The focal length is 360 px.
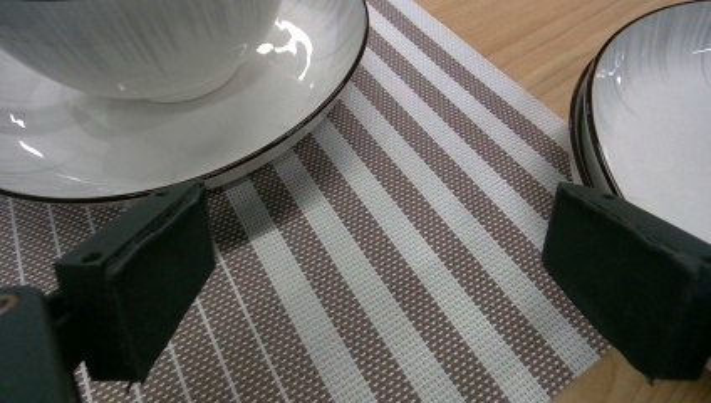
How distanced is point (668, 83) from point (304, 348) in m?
0.186

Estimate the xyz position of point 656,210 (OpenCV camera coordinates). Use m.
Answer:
(0.105, 0.004, 0.125)

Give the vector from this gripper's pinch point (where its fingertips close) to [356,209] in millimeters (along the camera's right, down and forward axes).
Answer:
(-10, -3, 32)

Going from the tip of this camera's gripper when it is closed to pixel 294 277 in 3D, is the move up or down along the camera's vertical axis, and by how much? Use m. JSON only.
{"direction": "down", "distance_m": 0.021}

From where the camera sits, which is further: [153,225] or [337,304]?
[337,304]

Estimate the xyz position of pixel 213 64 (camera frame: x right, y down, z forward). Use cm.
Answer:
(-5.1, -4.9, 13.1)

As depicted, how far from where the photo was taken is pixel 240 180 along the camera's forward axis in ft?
0.496

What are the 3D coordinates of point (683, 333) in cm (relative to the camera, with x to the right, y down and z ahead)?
(5.6, 2.2, 6.1)

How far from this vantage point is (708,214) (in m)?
0.127

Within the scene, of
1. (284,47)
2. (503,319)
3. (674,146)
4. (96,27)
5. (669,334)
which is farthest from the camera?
(284,47)

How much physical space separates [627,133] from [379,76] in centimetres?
11.1

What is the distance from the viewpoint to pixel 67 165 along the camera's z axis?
0.146 m

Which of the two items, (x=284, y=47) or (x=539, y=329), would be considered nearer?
(x=539, y=329)

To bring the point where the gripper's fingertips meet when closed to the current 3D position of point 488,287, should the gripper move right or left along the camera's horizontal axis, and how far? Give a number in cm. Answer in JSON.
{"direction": "right", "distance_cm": 3.7}

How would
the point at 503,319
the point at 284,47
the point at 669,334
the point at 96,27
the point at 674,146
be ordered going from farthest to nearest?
the point at 284,47, the point at 674,146, the point at 503,319, the point at 96,27, the point at 669,334

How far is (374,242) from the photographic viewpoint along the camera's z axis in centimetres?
13.7

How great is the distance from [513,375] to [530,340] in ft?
0.043

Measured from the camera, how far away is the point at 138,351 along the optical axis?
64mm

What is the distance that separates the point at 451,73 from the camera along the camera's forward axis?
0.187 metres

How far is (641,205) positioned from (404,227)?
0.269ft

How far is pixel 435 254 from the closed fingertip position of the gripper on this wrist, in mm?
32

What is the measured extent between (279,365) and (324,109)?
0.284ft

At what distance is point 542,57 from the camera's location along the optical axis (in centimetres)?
19.4

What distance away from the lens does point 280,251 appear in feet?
0.442

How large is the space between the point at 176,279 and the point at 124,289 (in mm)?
16

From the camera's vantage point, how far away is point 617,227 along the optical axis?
7.2 cm

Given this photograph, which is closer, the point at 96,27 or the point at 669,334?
the point at 669,334
